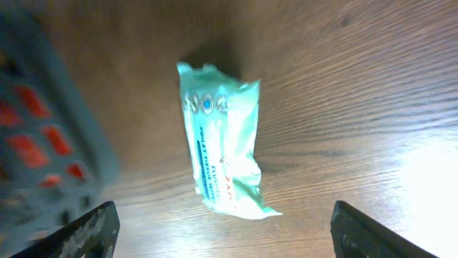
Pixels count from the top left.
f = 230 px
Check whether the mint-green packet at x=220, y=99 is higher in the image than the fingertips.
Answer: Yes.
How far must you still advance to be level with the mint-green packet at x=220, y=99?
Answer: It's 6.9 centimetres.
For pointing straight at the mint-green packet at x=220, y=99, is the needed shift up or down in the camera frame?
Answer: Up, as the camera sees it.
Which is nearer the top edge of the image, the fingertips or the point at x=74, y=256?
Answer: The fingertips are nearer the top of the image than the point at x=74, y=256.
